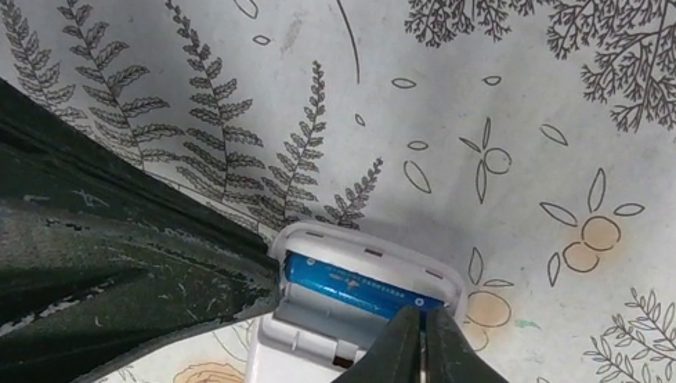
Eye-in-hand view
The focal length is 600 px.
Input: Identify whichever of the point at (55, 197) and the point at (112, 40) lies farther from the camera.
Output: The point at (112, 40)
